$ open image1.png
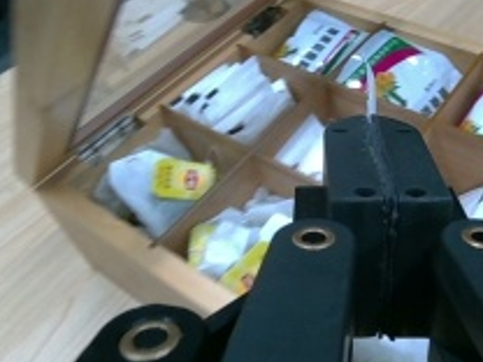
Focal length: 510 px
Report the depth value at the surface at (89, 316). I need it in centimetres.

31 centimetres.

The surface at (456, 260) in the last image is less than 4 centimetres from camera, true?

No.

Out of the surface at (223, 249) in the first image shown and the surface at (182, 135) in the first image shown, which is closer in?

The surface at (223, 249) in the first image shown.

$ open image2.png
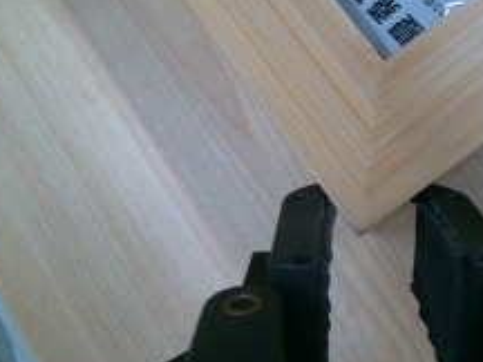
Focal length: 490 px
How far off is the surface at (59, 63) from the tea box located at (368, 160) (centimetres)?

17 centimetres.

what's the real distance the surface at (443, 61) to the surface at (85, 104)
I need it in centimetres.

16 centimetres.

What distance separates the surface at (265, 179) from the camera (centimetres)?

19 centimetres.

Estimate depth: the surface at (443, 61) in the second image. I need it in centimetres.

8 centimetres.

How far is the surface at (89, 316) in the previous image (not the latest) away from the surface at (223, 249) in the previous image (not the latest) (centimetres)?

11 centimetres.

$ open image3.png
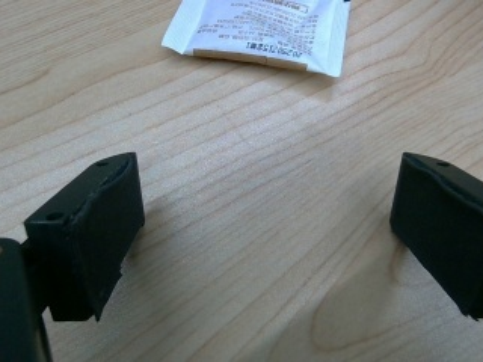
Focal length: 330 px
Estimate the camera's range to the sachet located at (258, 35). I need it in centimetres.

13 centimetres.

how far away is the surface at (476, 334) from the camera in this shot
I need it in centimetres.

9 centimetres.

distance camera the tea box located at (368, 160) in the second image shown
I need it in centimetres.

8 centimetres.

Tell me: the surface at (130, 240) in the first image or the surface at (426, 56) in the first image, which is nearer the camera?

The surface at (130, 240) in the first image.

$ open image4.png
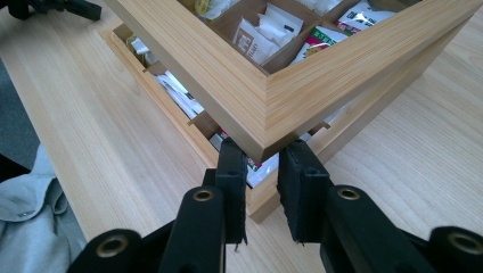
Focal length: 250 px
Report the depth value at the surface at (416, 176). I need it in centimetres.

22 centimetres.

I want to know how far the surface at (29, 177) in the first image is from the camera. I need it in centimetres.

27 centimetres.

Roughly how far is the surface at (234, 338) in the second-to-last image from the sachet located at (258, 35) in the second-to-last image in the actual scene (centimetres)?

11 centimetres.

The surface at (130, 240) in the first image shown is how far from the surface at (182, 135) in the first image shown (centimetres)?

8 centimetres.

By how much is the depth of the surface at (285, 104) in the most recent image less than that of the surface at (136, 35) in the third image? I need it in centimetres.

5 centimetres.

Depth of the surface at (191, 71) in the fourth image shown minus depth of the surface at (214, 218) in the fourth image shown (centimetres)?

3 centimetres.

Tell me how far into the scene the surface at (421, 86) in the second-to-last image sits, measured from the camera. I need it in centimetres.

12 centimetres.

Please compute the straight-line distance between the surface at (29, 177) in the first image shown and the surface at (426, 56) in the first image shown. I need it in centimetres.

23 centimetres.

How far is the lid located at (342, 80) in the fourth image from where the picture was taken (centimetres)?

9 centimetres.

